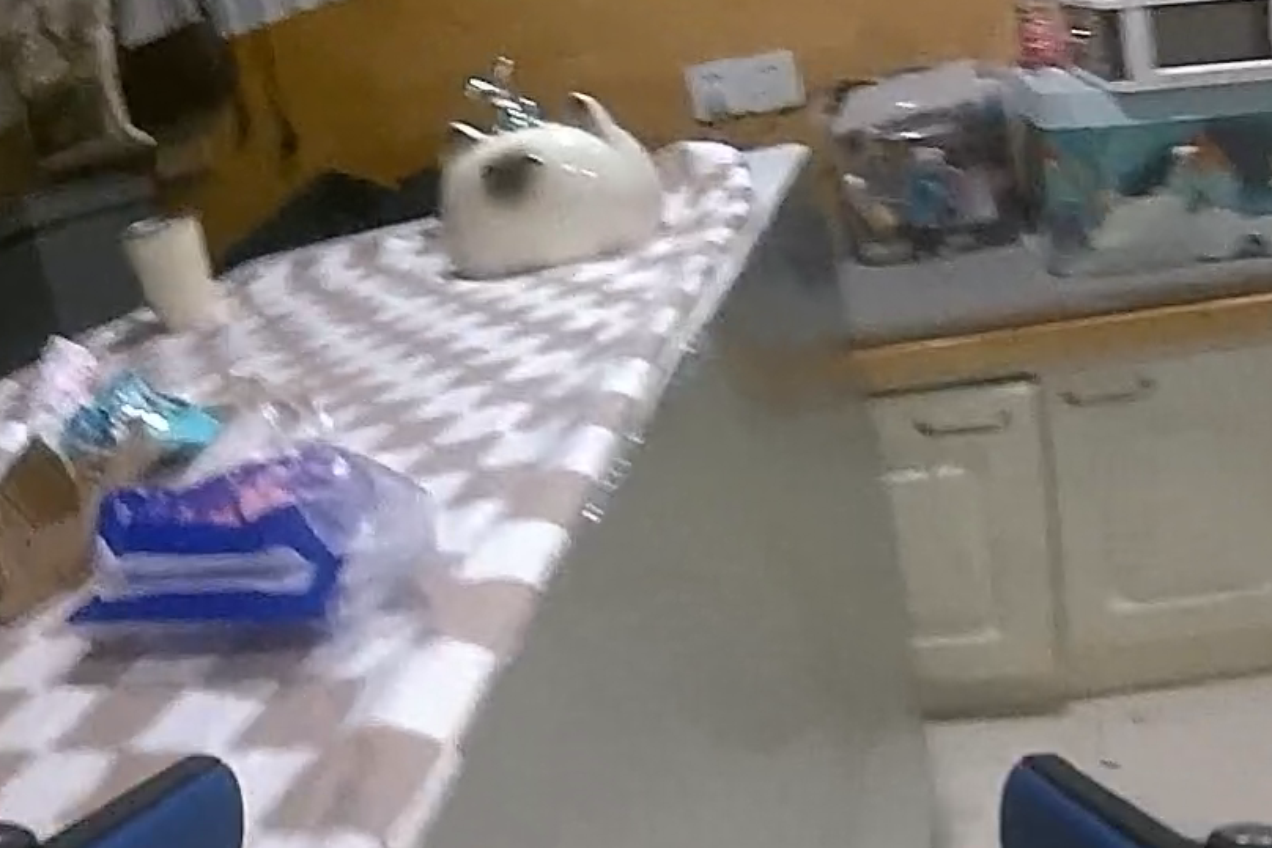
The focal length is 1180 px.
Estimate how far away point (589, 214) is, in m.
0.840
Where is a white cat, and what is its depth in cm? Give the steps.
Location: (551, 197)
Endpoints: (440, 219), (655, 163)
Apparent size = √((655 − 440)² + (219 − 163)²) = 222 px
Actual size ≈ 17.0 cm
Distance = focal length × actual size / apparent size = 1180 × 17.0 / 222 = 90.4 cm
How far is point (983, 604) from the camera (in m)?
1.369
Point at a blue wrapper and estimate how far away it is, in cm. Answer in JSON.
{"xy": [229, 556], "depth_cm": 35.8}
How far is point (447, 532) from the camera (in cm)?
42.8
